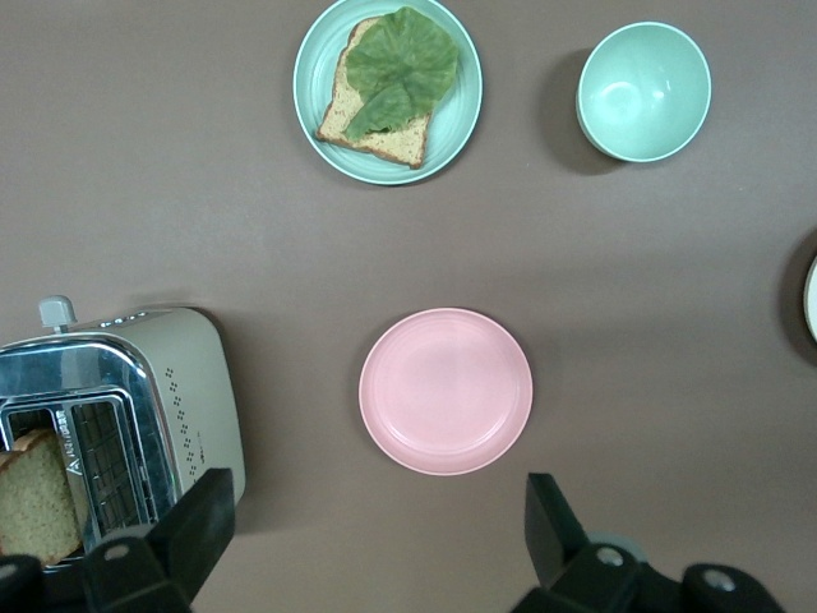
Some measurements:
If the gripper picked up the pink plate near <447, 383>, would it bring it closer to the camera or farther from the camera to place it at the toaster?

closer

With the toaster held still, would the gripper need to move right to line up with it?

no

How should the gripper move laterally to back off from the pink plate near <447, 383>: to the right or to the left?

left

